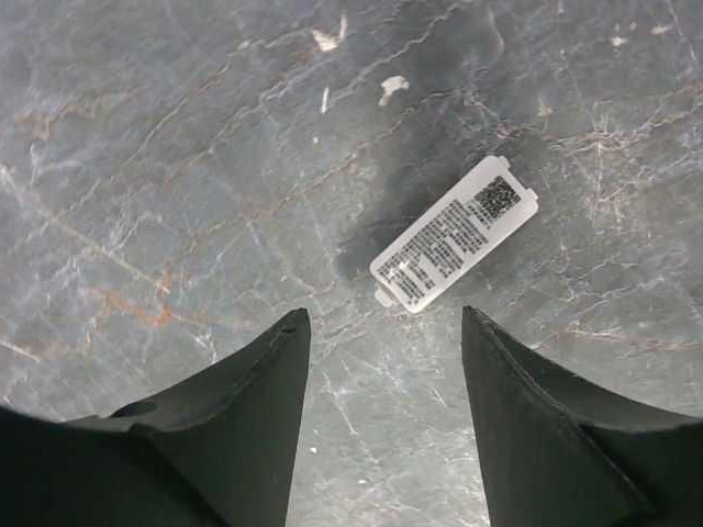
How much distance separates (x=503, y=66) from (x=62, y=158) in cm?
16.5

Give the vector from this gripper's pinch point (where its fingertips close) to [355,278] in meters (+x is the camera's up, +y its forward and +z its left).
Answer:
(0.012, 0.026, 0.009)

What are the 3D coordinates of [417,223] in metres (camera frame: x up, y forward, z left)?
(0.013, 0.156, -0.022)

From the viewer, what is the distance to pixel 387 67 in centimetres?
14.5

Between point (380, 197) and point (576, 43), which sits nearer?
point (576, 43)

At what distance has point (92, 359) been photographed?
0.227 meters

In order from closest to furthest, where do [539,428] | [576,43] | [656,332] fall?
[539,428], [576,43], [656,332]

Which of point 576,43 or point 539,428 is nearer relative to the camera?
point 539,428

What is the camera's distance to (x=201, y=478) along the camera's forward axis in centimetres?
6.5

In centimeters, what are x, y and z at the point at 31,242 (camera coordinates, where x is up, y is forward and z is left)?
(0.9, 21.0, 13.4)

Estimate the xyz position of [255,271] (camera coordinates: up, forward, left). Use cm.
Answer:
(-0.3, 18.6, 3.6)

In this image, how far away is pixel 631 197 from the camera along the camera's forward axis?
139mm

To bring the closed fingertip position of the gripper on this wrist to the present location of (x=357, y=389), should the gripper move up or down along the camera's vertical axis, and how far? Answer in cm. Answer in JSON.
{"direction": "down", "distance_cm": 3.4}

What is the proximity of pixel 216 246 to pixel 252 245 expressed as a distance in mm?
15

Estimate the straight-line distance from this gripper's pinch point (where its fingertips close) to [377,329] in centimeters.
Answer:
3.2

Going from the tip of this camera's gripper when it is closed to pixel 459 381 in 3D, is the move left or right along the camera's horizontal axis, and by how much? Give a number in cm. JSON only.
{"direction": "right", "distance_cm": 3.1}

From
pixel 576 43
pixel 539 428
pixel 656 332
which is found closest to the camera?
pixel 539 428

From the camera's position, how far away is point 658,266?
0.144 meters

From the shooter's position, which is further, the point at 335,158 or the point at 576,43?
the point at 335,158

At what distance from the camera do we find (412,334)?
6.98 inches

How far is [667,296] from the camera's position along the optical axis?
14.7cm

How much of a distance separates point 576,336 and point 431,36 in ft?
0.361

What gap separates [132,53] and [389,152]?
9.4cm

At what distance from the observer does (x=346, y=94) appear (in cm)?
15.2

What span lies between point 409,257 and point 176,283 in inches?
3.86

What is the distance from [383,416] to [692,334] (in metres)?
0.117

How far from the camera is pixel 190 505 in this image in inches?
2.51
